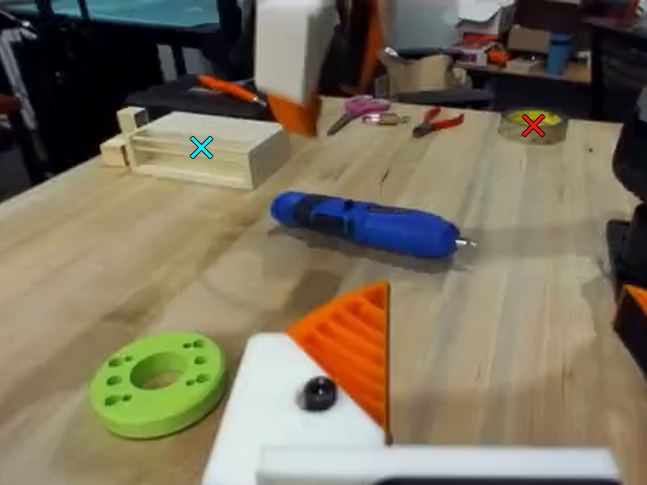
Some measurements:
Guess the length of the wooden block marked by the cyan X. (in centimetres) 21.1 centimetres or so.
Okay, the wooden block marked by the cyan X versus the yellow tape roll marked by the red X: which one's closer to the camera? That's the wooden block.
